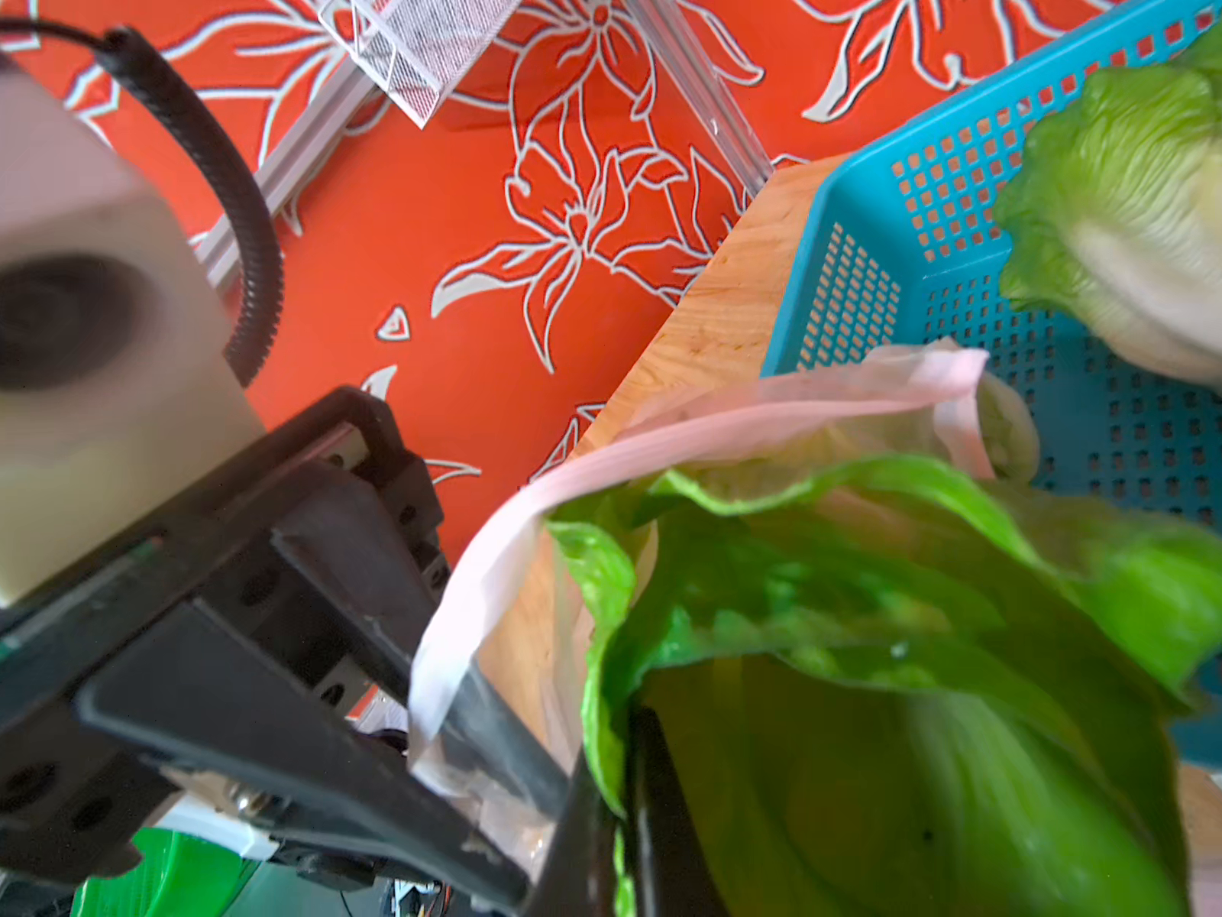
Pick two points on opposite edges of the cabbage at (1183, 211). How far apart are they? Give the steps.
Actual size ≈ 15.3 cm
Edges: (1183, 54), (1183, 379)
Size in pixels = 379 - 54 = 325 px
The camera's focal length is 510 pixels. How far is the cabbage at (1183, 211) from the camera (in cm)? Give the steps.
Distance = focal length × actual size / size in pixels = 510 × 15.3 / 325 = 24.0 cm
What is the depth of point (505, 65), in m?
0.591
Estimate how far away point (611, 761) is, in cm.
7.6
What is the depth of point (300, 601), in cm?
12.5
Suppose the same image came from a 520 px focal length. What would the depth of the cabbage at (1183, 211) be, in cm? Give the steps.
Distance = focal length × actual size / size in pixels = 520 × 15.3 / 325 = 24.5 cm
